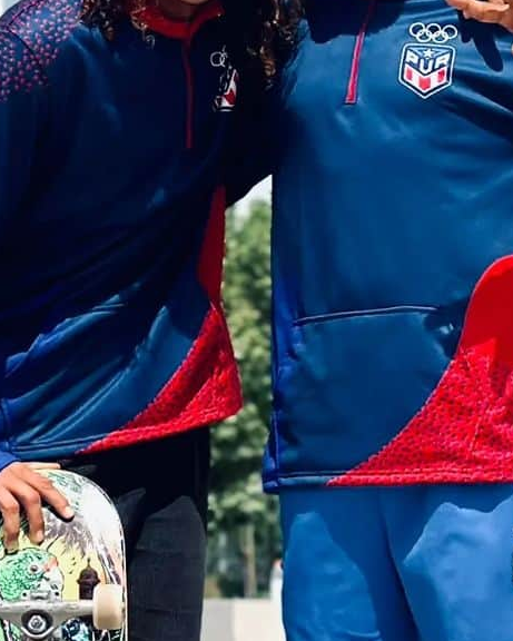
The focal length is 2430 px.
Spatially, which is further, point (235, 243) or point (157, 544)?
point (235, 243)

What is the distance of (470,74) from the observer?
4156 mm

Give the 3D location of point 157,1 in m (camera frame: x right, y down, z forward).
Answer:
(-0.17, -0.54, 4.14)

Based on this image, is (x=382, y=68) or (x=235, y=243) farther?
(x=235, y=243)

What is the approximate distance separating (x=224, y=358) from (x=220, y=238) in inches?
8.5

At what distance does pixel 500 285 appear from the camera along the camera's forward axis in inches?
164

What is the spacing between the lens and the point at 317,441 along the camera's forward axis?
4203 mm

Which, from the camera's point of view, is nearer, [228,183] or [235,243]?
[228,183]

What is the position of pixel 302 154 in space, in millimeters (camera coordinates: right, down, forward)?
(79, -288, 4227)

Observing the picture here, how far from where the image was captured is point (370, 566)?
419 cm

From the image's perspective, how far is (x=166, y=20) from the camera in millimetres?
4164

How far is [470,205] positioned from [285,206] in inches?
13.3

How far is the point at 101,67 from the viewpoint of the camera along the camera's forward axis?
4.08 m

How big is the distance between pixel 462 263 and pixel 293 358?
0.35m

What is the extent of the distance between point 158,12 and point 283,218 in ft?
1.40

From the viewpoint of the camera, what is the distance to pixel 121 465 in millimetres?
4144

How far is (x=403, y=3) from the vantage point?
4.23m

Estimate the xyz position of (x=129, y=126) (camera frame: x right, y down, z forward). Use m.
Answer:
(-0.21, -0.33, 4.10)

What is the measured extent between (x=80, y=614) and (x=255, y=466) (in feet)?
123

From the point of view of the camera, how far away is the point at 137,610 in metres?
4.15

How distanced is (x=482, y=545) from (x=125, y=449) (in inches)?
24.8
